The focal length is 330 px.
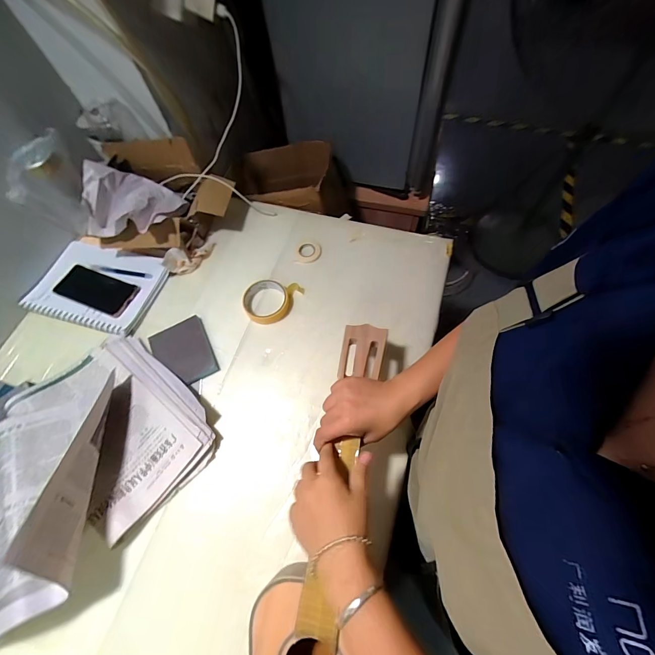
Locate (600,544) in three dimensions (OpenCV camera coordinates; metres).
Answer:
(0.123, 0.098, 0.147)

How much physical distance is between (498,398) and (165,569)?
512 millimetres

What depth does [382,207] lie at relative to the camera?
90.0 cm

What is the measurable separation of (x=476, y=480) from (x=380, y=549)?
325 millimetres

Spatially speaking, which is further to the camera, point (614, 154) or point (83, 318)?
point (614, 154)

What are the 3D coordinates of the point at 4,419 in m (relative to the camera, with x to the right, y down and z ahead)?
(-0.493, 0.141, 0.499)

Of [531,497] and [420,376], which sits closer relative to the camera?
[531,497]

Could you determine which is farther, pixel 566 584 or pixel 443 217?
pixel 443 217

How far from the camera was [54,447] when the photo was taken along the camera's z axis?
494 millimetres

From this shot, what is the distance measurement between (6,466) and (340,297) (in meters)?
0.57

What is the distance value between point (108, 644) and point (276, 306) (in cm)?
54.3

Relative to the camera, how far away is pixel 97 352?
0.59 meters

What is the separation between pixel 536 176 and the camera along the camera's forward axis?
50.00 inches

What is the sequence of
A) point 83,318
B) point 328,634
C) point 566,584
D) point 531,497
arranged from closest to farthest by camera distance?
point 566,584
point 531,497
point 328,634
point 83,318

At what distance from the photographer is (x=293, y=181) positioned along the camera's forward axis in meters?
0.86

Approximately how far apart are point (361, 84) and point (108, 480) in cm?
90.4

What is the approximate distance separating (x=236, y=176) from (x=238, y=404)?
621 millimetres

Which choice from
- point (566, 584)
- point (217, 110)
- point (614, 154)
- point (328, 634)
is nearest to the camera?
point (566, 584)

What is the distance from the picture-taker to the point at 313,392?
0.56m

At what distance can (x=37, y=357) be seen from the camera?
621 millimetres

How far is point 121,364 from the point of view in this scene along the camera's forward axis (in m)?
0.58

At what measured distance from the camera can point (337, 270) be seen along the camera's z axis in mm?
650

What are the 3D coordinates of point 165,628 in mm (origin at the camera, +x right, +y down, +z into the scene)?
(-216, 401, 437)
